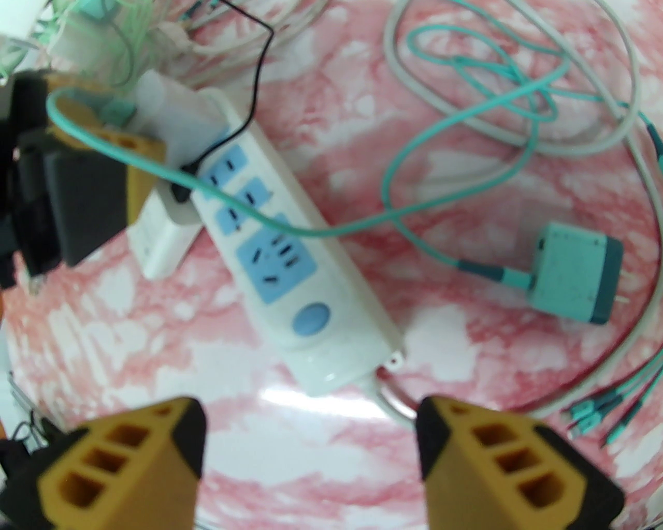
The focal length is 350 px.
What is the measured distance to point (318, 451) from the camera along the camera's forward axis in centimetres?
18.6

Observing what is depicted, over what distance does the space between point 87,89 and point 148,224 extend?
0.302 feet

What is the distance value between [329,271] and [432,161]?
0.256 feet

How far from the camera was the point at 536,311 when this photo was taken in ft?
0.468

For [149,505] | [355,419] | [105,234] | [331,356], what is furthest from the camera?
[355,419]

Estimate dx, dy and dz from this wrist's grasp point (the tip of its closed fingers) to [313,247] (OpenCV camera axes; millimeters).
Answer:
(-1, -51, 69)

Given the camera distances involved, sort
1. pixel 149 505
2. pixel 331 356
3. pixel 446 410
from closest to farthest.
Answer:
pixel 149 505
pixel 446 410
pixel 331 356

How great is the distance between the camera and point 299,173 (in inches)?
7.61

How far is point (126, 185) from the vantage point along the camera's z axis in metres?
0.123

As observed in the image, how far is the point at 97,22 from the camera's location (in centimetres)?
24.2

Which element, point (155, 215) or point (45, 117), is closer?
point (45, 117)

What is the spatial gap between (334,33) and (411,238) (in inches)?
5.42

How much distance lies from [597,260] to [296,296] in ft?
0.469

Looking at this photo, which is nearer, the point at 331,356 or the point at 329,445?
the point at 331,356

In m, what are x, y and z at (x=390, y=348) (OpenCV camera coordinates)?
(0.035, 0.042, 0.144)

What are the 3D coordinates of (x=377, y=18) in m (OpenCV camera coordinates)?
(0.042, -0.146, 0.175)

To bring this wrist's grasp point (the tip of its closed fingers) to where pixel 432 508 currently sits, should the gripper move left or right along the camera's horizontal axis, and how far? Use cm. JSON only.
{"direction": "right", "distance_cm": 3.1}

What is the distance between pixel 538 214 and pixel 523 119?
51 mm

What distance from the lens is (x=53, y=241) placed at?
4.59 inches

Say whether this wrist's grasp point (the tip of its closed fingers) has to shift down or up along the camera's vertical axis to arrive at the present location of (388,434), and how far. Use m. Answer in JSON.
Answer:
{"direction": "down", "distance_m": 0.054}

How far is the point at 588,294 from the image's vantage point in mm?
110

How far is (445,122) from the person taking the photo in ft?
0.516

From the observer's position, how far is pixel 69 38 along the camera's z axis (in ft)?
0.692

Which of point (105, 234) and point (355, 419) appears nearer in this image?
point (105, 234)

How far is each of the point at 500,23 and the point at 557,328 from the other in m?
0.177

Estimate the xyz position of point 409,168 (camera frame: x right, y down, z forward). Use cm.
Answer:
(5.1, -4.2, 17.0)

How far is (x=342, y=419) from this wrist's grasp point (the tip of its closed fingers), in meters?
0.104
